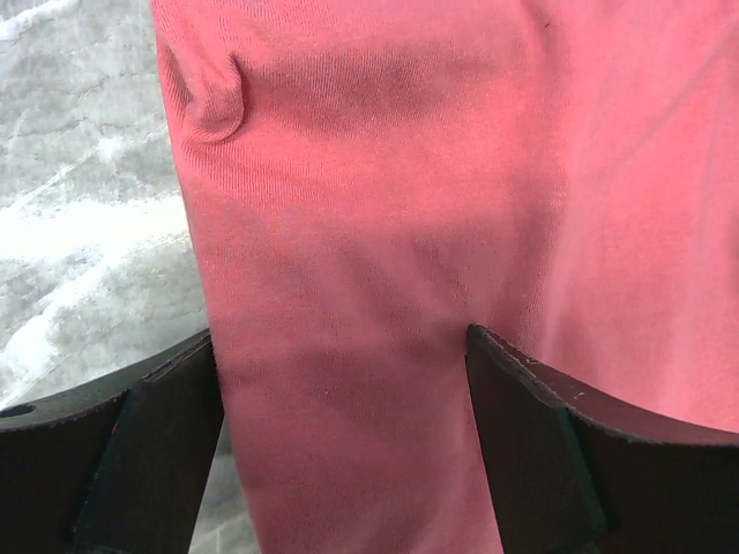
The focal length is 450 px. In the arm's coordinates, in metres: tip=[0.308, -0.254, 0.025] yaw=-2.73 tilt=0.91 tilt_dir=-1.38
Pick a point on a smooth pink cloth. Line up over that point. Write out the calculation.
Smooth pink cloth: pixel (381, 186)
Where the gripper would land: (349, 333)
Offset right in the image ≈ 0.006 m
Offset up in the image ≈ 0.046 m
Image right, in the arm's axes = (cos(yaw), sin(yaw)) = (cos(-2.73), sin(-2.73)) = (-0.916, -0.400)
Image up, in the arm's axes = (-sin(yaw), cos(yaw)) = (0.400, -0.916)
Move = offset right × image right + offset up × image up = 0.006 × (-0.916, -0.400) + 0.046 × (0.400, -0.916) = (0.013, -0.045) m
Target = tip + move = (0.308, -0.254) + (0.013, -0.045) = (0.321, -0.299) m
Distance to move = √(0.013² + (-0.045)²) = 0.047 m
Lined up to begin with (within 0.02 m)? 0.047 ≥ 0.02, so no
